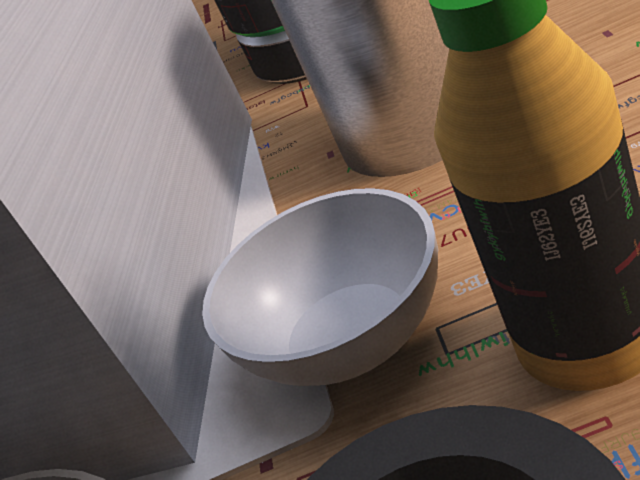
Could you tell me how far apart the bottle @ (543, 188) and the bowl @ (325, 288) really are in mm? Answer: Approx. 150 millimeters
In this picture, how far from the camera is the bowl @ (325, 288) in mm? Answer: Approx. 390 millimeters
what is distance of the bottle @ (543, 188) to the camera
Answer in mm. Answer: Approx. 258 millimeters
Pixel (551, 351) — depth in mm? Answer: Approx. 301 millimeters
